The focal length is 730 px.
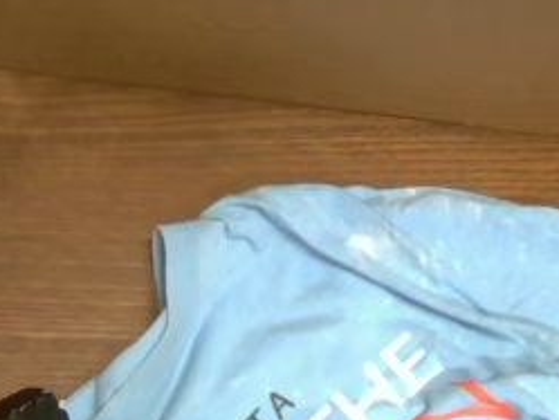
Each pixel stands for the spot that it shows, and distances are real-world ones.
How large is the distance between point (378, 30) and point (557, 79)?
132mm

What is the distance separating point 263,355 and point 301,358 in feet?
0.071

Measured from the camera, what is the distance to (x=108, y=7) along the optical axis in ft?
1.368

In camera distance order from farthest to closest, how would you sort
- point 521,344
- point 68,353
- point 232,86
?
point 232,86 → point 521,344 → point 68,353

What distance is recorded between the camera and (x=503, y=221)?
1.571 ft

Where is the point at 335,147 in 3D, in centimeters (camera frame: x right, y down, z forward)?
(3.9, -4.3, 49.5)

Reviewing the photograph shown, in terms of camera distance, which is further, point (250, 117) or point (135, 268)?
point (250, 117)

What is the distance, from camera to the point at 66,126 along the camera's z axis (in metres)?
0.472

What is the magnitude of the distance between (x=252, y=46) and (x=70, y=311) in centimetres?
17.9

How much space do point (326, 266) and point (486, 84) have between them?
158mm

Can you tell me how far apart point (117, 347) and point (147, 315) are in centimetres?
2.2

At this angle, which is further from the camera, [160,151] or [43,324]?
[160,151]

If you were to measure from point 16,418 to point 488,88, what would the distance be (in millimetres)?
426

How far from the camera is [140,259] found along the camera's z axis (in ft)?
1.448

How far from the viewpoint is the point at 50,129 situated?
1.540 ft

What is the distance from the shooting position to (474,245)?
1.544ft

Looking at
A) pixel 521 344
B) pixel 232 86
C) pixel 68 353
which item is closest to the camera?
pixel 68 353

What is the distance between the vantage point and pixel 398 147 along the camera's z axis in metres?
0.503

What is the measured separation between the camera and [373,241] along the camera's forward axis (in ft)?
1.503

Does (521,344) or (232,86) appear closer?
(521,344)

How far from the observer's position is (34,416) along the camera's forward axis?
0.096 m

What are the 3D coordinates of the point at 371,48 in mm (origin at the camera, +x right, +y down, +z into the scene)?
(56, -98, 434)

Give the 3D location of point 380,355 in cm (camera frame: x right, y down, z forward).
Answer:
(6.1, 8.6, 43.3)
